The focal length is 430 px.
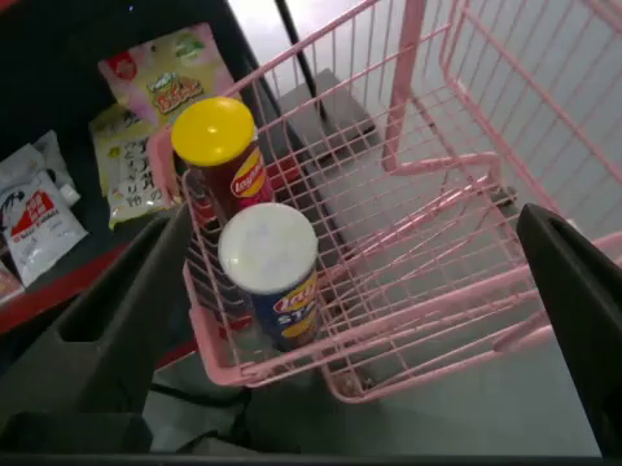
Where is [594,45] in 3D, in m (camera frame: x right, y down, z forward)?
(0.823, -0.547, 1.239)

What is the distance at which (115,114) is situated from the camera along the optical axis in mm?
811

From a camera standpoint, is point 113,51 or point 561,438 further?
point 561,438

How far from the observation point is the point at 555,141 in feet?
3.702

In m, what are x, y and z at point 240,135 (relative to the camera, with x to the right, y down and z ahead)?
(-0.059, -0.080, 0.353)

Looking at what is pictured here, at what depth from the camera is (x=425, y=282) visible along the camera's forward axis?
1028mm

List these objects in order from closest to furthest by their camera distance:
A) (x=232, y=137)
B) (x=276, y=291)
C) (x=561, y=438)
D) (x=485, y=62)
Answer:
(x=276, y=291) < (x=232, y=137) < (x=561, y=438) < (x=485, y=62)

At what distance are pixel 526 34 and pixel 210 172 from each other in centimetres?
133.4

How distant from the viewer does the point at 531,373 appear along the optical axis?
36.71 inches

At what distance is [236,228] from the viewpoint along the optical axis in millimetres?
307

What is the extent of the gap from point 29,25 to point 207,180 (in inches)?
21.74

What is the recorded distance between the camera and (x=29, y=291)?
72.9 cm

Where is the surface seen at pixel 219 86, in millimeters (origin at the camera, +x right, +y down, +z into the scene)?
(-136, -214, 628)

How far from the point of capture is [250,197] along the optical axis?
403 millimetres

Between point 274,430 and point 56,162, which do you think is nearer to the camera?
point 56,162

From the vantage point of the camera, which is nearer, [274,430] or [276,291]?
[276,291]

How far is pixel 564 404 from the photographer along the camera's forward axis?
2.959ft

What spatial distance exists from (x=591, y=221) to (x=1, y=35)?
4.048ft

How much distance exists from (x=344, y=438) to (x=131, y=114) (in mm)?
839

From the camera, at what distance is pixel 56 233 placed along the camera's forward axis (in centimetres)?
72.5

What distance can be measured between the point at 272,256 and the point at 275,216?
0.101 ft

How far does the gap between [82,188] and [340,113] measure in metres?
0.764

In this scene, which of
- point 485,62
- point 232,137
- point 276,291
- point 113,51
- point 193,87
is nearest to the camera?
point 276,291
